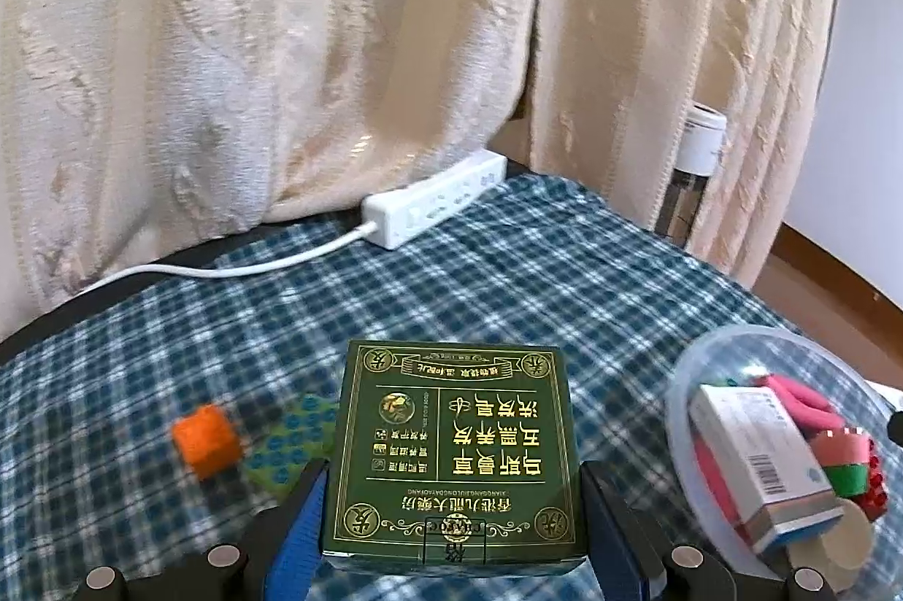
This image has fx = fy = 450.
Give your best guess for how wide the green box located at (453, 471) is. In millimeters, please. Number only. 64
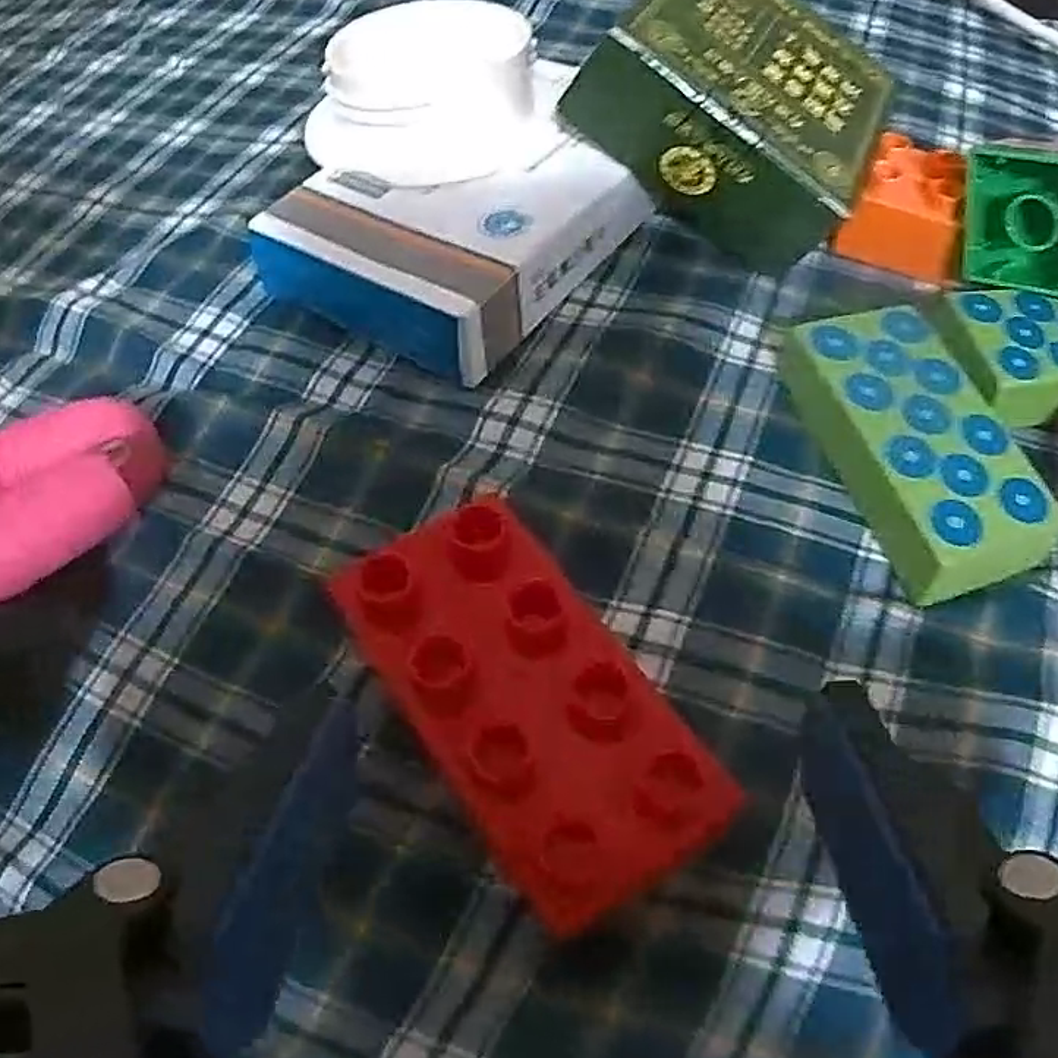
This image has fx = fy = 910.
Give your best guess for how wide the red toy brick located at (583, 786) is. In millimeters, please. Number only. 30
